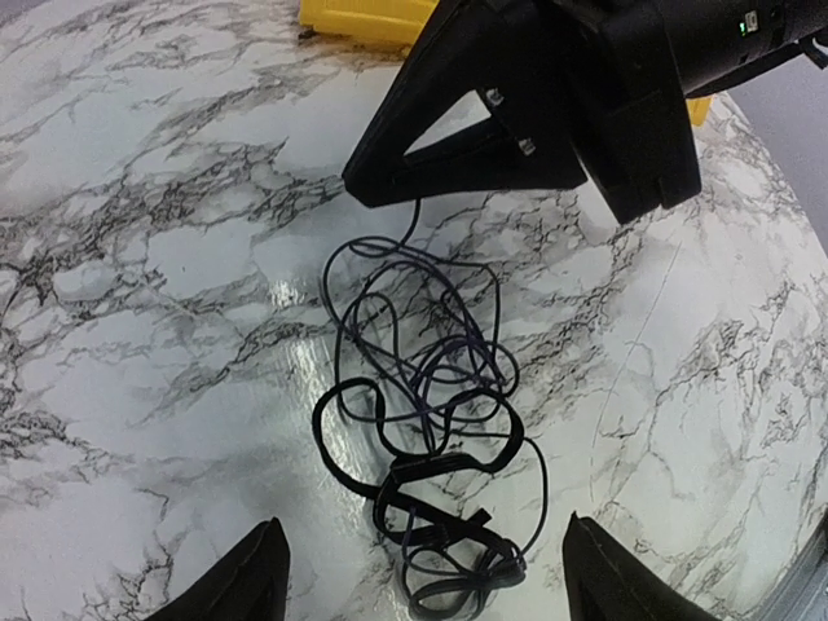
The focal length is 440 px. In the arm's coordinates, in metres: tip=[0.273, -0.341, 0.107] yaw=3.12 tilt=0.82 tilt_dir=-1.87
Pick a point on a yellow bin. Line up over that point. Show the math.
Yellow bin: at (369, 20)
Spot straight below the gripper: (368, 511)
Gap right in the image ≈ -0.017 m
Gap up in the image ≈ 0.291 m
Image right, in the arm's axes = (cos(yaw), sin(yaw)) = (cos(3.12), sin(3.12)) = (-1.000, 0.022)
Image up, in the arm's axes = (-sin(yaw), cos(yaw)) = (-0.022, -1.000)
Move = gap right × image right + gap up × image up = -0.017 × (-1.000, 0.022) + 0.291 × (-0.022, -1.000) = (0.011, -0.291) m
Target = tip + move = (0.273, -0.341) + (0.011, -0.291) = (0.284, -0.632) m
Distance to move = √(0.011² + (-0.291)²) = 0.291 m
Lined up to begin with (within 0.02 m)? 0.291 ≥ 0.02, so no
